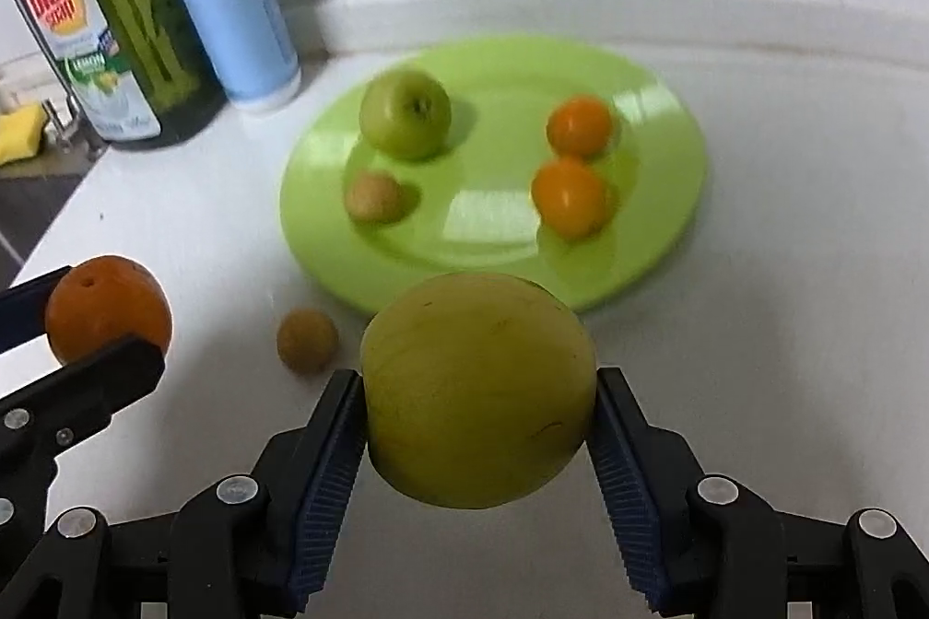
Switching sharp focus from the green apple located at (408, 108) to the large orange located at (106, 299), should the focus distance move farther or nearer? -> nearer
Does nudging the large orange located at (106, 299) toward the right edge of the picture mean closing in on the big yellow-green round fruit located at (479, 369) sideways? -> yes
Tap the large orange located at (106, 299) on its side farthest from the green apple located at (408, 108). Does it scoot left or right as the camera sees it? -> right
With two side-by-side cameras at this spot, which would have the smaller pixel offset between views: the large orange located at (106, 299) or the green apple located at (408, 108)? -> the green apple
